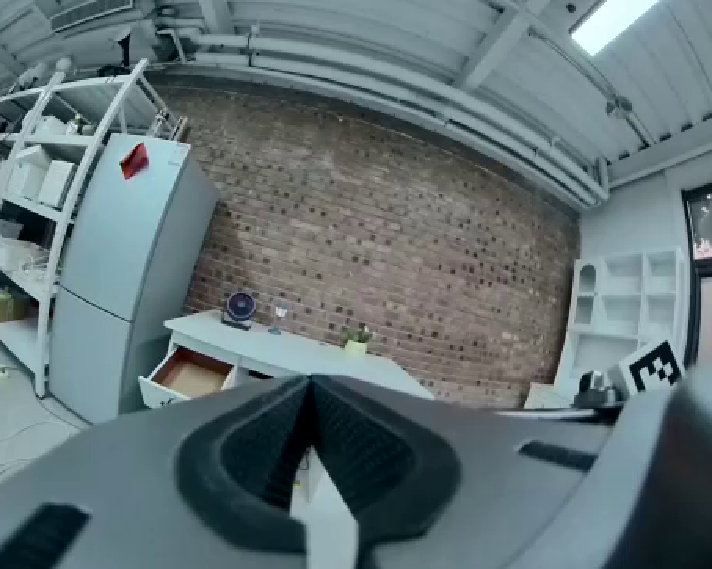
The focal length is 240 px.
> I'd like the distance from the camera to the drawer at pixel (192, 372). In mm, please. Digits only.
899
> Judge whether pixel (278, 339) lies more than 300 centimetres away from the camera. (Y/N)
N.
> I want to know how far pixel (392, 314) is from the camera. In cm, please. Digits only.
162.3
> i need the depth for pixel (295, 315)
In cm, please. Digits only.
147.3
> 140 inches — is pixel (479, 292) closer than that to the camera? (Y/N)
Y.
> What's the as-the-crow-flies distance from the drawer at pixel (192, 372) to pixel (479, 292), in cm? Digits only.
192.8
